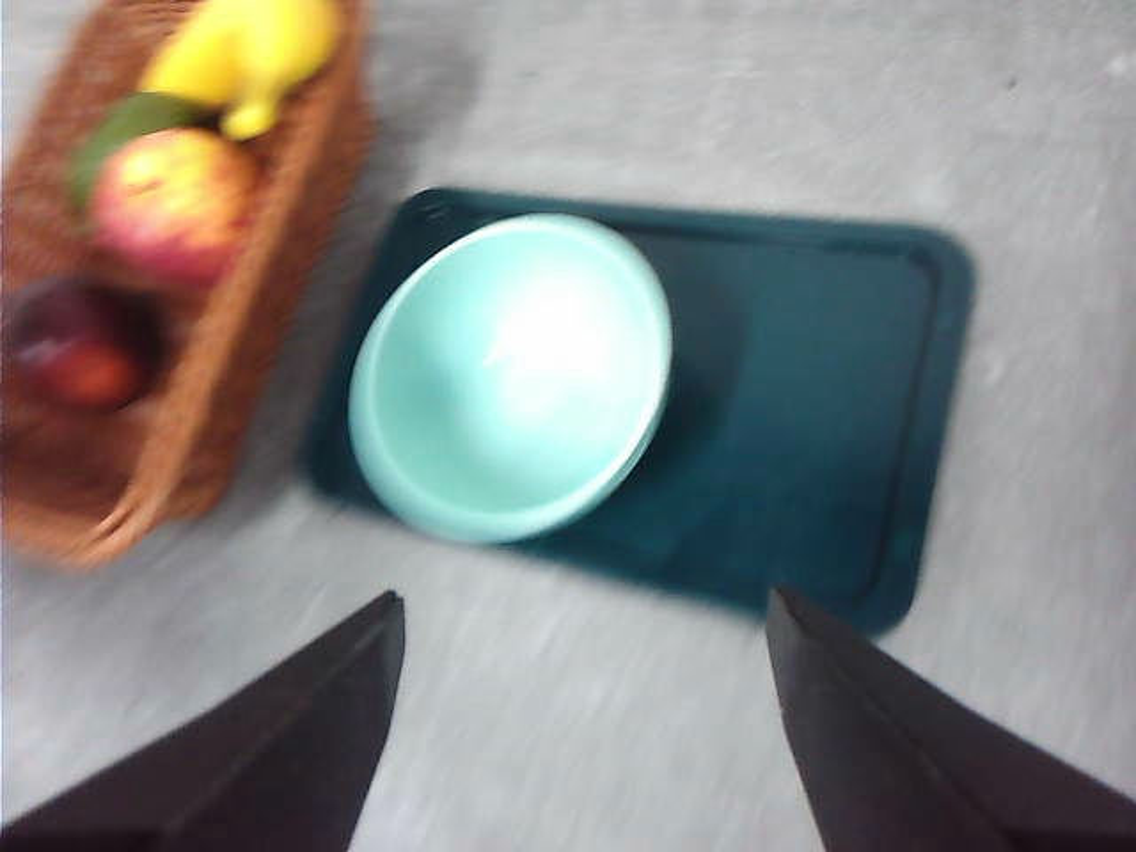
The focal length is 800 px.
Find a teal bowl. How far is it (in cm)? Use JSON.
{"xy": [515, 362], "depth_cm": 34.7}
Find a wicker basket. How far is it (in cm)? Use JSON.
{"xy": [93, 480], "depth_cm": 39.8}
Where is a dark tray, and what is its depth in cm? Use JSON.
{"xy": [787, 471], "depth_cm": 30.4}
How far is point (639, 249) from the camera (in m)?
0.36
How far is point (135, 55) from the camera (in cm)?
45.1
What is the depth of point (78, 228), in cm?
44.4
